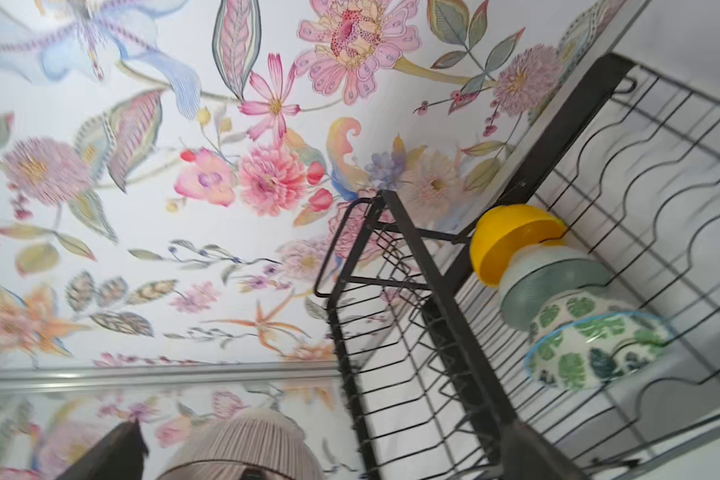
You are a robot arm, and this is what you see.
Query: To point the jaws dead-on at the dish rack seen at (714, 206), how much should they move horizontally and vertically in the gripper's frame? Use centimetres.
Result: The in-plane displacement from the gripper axis to the dish rack seen at (714, 206) amounts to 35.1 centimetres to the right and 3.8 centimetres down.
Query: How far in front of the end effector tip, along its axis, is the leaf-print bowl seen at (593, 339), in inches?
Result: Looks like 7.4 inches.
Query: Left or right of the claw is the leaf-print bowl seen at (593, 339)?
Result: It's right for the leaf-print bowl seen at (593, 339).
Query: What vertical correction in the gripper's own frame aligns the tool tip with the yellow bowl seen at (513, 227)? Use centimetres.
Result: The gripper's vertical error to the yellow bowl seen at (513, 227), expressed in its own frame, is 9.5 centimetres down.
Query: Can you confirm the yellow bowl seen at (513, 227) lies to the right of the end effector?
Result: yes
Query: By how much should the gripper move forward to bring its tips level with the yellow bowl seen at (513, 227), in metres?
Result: About 0.314 metres, forward only.
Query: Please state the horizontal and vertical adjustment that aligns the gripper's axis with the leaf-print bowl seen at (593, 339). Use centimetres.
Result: Go 24.8 centimetres to the right and 13.8 centimetres down.
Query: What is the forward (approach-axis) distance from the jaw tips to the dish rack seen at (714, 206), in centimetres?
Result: About 23.3 centimetres, forward only.
